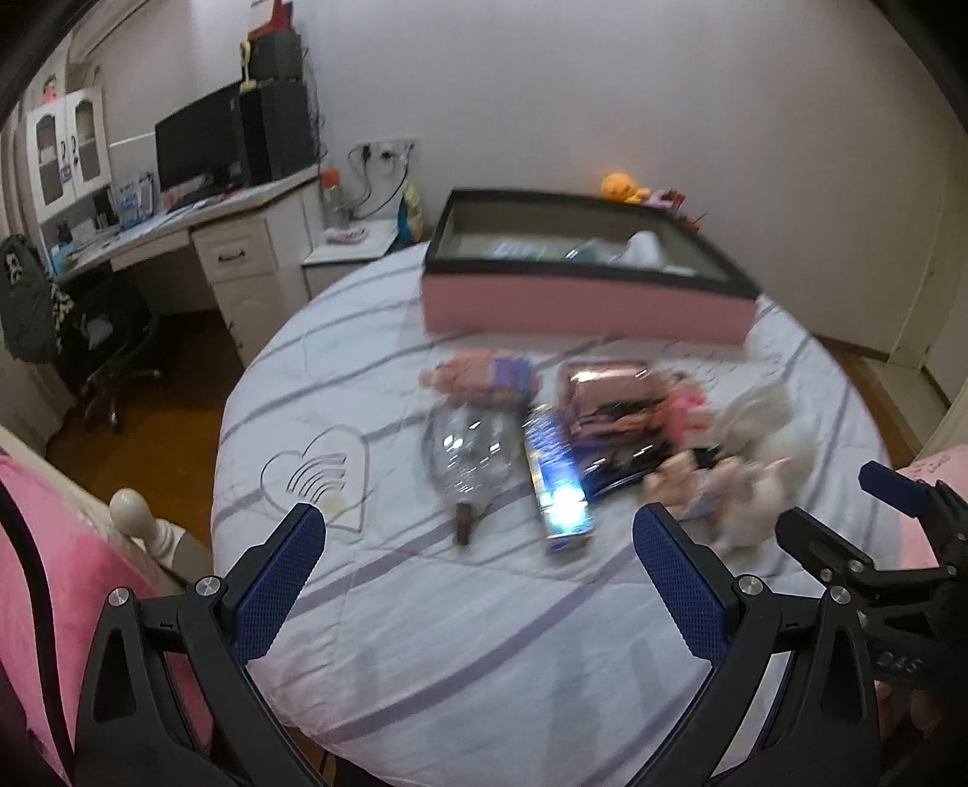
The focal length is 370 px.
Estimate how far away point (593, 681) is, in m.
0.105
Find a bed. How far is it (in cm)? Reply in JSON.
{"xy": [423, 635], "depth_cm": 12.2}
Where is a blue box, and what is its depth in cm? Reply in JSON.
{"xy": [556, 484], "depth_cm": 16.0}
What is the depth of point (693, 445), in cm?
16.0
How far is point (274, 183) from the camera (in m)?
0.888
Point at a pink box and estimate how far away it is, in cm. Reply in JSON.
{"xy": [581, 306], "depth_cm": 25.4}
